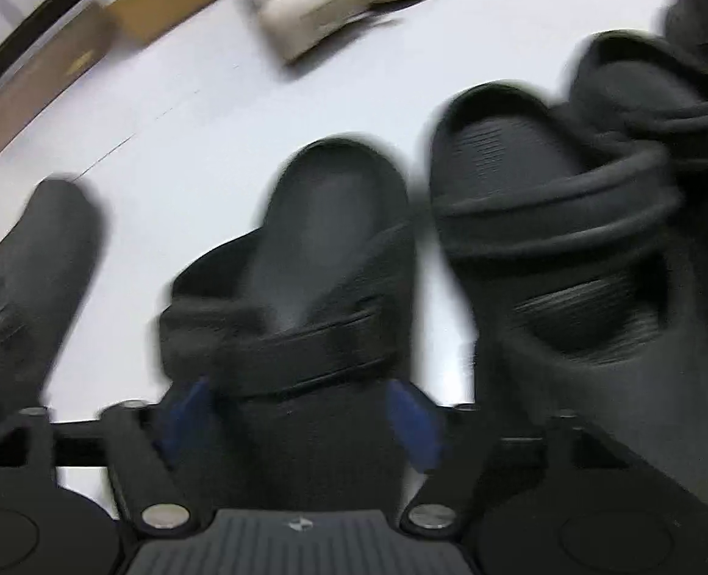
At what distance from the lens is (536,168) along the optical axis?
0.21 metres

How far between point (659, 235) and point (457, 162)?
0.11 meters

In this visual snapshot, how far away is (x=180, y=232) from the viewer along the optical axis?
35.0cm

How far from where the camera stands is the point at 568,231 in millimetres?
131

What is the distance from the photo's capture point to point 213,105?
413 millimetres

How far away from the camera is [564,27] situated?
305mm

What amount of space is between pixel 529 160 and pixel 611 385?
0.421 feet

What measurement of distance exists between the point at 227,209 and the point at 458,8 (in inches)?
10.98

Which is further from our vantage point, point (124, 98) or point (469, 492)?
point (124, 98)

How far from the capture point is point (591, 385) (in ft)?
0.44

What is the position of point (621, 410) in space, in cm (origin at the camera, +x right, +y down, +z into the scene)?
(8.9, 4.0, 12.8)

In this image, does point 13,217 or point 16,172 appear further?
point 16,172

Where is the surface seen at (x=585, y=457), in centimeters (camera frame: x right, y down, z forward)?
(4.7, 3.4, 7.8)

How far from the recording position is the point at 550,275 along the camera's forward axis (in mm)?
142

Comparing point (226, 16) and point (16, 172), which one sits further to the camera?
point (16, 172)

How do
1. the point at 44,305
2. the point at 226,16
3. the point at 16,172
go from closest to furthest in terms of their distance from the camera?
the point at 44,305, the point at 226,16, the point at 16,172

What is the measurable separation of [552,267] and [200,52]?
0.50 m

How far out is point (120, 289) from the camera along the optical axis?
35.1cm

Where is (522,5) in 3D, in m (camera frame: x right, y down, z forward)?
(0.160, -0.249, 0.331)

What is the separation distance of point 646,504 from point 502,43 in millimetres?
359

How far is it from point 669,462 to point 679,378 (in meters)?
0.03

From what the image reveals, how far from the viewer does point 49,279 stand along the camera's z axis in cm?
33.0

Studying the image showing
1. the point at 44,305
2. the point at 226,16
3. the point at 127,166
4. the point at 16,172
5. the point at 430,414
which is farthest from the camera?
the point at 16,172
